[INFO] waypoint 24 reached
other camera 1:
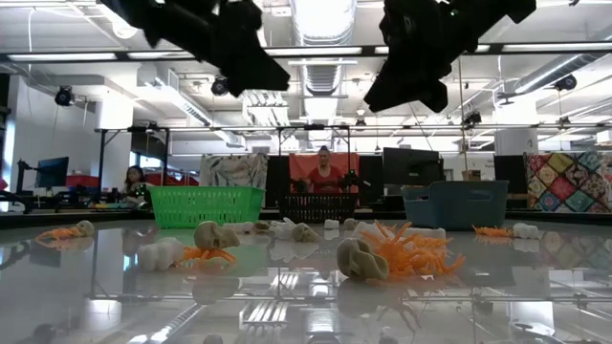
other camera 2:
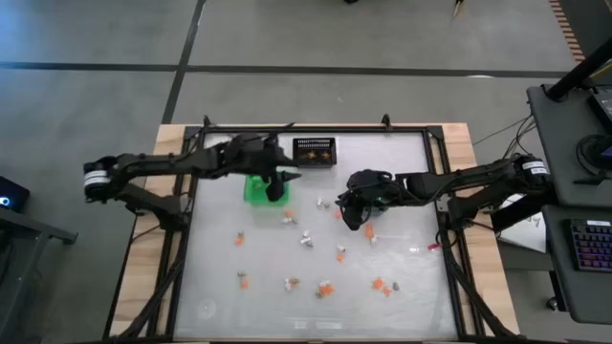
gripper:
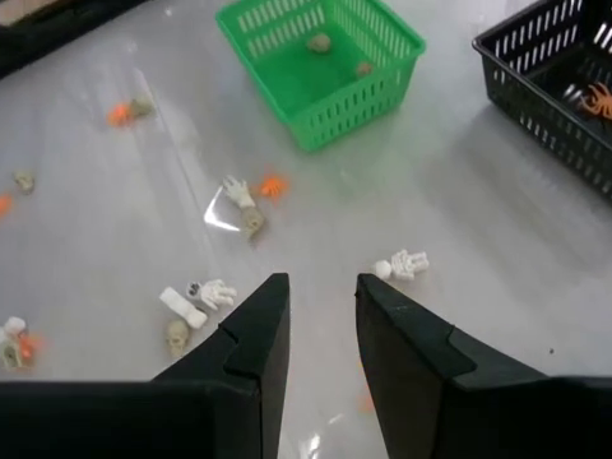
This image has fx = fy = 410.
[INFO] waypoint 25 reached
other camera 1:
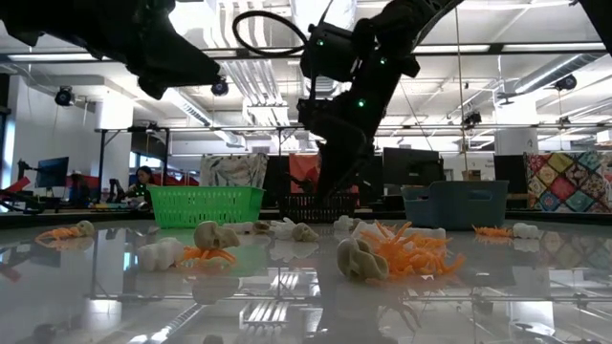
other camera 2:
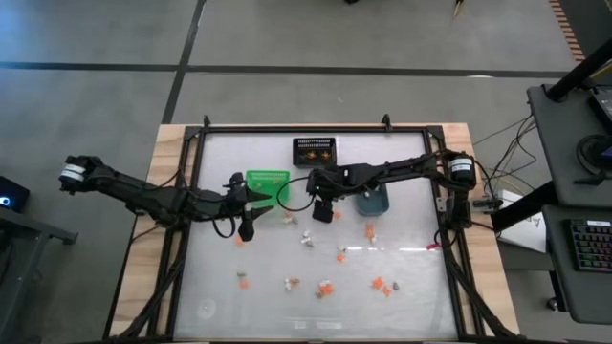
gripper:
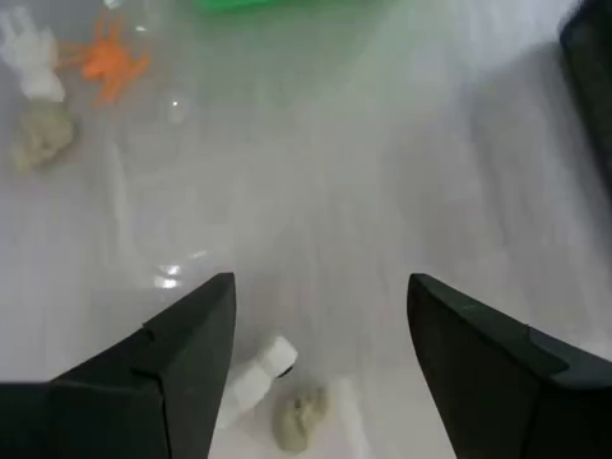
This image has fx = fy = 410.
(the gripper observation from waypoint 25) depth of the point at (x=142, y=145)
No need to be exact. Its depth is about 0.15 meters.
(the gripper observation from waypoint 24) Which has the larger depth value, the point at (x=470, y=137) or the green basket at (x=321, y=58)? The green basket at (x=321, y=58) is further away.
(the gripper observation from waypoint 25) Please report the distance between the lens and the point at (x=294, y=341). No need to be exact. Around 0.15 meters.
